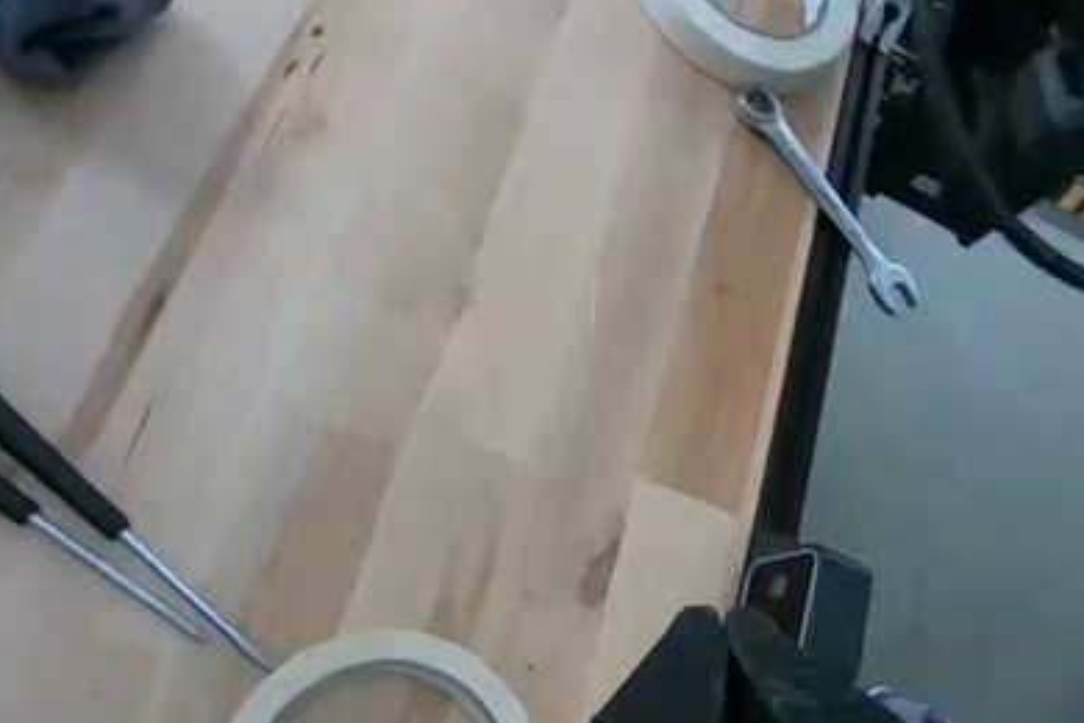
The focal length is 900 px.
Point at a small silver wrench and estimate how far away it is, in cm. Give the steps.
Location: (760, 109)
Opposite edges: (743, 90), (907, 307)
Apparent size = sqrt((907 - 743)**2 + (307 - 90)**2) = 272 px
Physical size ~ 13.0 cm
Distance = focal length * physical size / apparent size = 900 * 13.0 / 272 = 43.0 cm
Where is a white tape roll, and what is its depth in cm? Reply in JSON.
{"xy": [735, 54], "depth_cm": 41.0}
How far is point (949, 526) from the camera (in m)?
1.436
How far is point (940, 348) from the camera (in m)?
1.521
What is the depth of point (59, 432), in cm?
28.1
